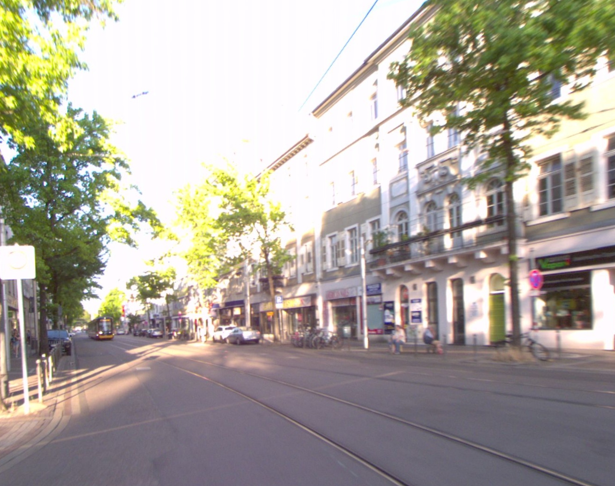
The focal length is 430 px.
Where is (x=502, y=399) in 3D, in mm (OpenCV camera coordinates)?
(3749, 3090, 8497)

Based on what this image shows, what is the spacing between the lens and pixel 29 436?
5906mm

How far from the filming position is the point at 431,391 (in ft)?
31.3

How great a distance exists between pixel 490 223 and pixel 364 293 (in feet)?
22.1

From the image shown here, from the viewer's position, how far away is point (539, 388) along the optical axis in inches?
392

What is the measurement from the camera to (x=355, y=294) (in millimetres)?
28706

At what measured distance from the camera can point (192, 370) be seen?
1482 cm

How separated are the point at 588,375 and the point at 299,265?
82.4ft

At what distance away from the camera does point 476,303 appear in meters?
21.0

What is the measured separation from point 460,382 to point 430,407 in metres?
3.51

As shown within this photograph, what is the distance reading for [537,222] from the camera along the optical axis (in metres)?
19.1

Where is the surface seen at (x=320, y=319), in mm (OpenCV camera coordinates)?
(856, 5815, 32130)

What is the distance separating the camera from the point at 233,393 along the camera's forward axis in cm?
974

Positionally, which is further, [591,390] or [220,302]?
[220,302]

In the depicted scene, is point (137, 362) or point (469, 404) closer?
point (469, 404)

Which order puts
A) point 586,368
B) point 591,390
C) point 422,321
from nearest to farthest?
point 591,390 < point 586,368 < point 422,321

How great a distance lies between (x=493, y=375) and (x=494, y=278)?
9429 mm

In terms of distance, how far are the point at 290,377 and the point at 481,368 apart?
647 centimetres

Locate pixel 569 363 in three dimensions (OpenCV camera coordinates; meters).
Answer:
(8.25, 3.95, 14.50)

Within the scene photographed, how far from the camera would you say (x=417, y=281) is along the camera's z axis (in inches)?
954

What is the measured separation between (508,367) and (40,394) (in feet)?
46.3

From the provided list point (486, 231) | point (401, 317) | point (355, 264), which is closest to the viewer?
point (486, 231)
